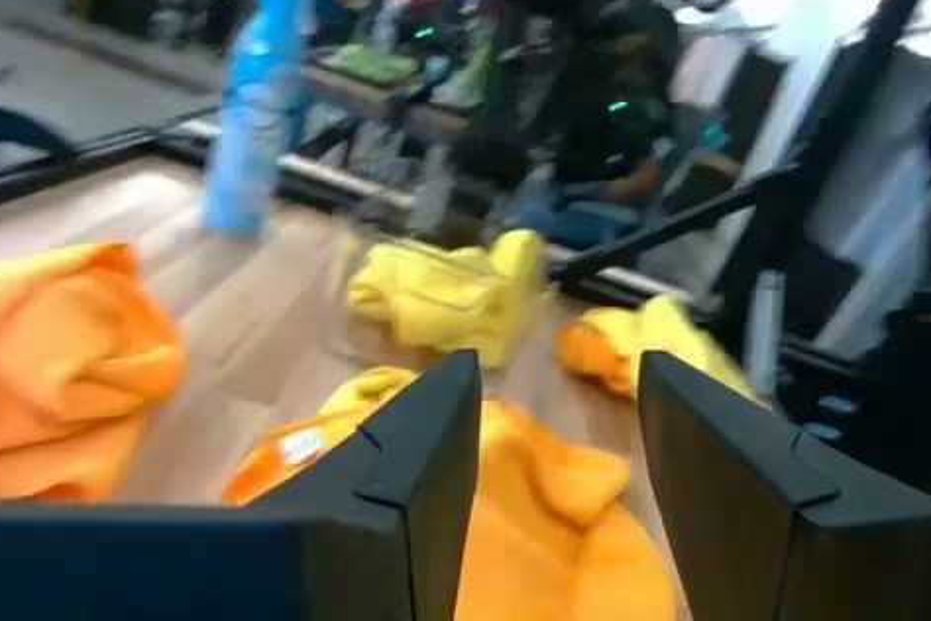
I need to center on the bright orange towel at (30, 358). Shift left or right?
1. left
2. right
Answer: 1
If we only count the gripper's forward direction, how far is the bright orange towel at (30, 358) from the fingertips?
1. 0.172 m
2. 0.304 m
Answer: 1
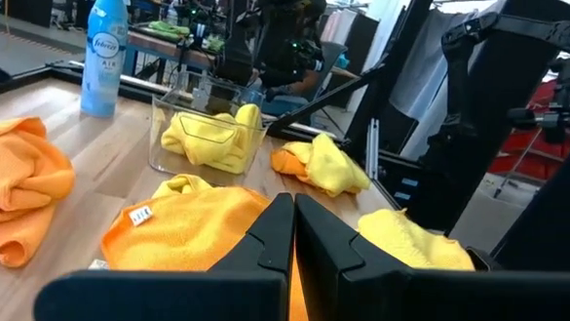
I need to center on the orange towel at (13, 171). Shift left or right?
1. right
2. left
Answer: 2
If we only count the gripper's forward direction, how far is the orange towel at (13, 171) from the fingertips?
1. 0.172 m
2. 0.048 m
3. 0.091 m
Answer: 1
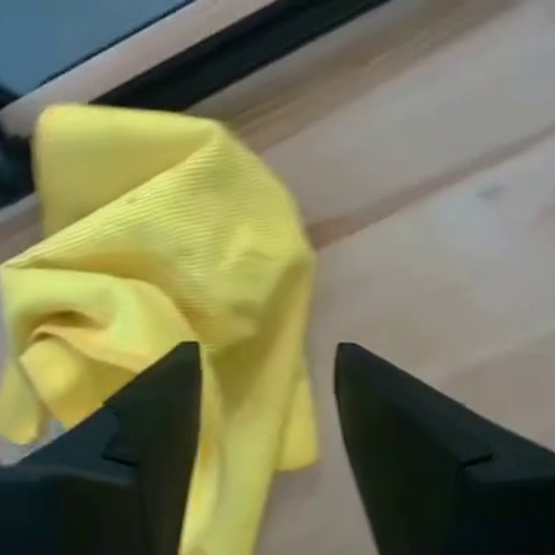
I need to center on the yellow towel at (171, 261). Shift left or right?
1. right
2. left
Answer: 2
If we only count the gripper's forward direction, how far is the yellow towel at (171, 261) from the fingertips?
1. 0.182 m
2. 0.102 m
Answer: 2
